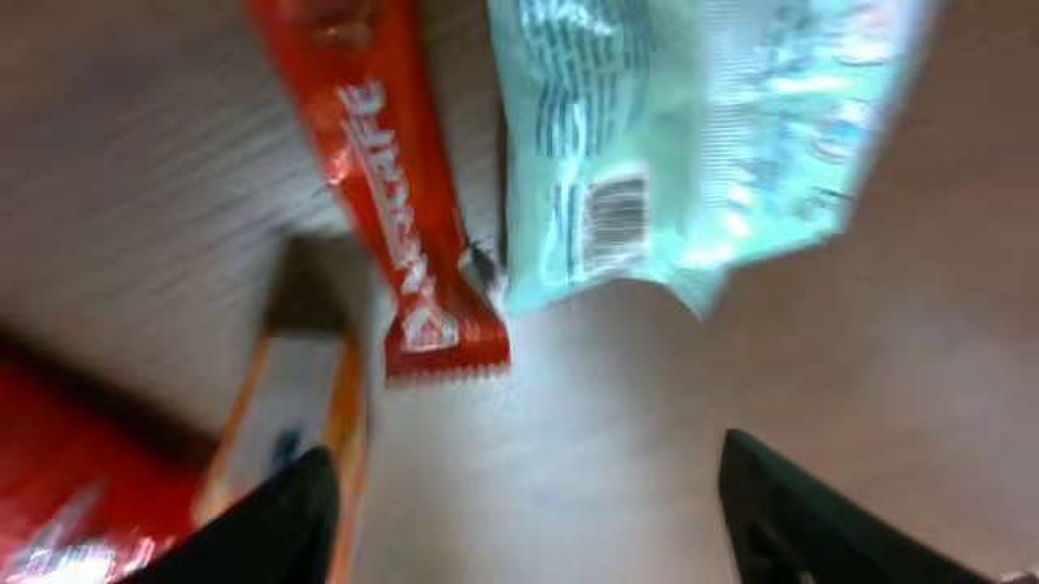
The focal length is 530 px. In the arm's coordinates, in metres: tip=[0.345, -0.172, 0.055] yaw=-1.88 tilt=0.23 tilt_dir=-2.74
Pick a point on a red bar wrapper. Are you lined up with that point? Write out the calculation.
Red bar wrapper: at (359, 86)
Where the gripper would land: (483, 297)
Gap right in the picture ≈ -0.023 m
Gap up in the picture ≈ 0.057 m
Picture right, in the arm's axes = (cos(yaw), sin(yaw)) = (cos(-1.88), sin(-1.88)) = (-0.304, -0.953)
Picture up, in the arm's axes = (-sin(yaw), cos(yaw)) = (0.953, -0.304)
Move = gap right × picture right + gap up × picture up = -0.023 × (-0.304, -0.953) + 0.057 × (0.953, -0.304) = (0.061, 0.005) m
Goal = tip + move = (0.345, -0.172) + (0.061, 0.005) = (0.406, -0.167) m
Length of the move = √(0.061² + 0.005²) = 0.061 m
Lined up (within 0.02 m)? 0.061 ≥ 0.02, so no
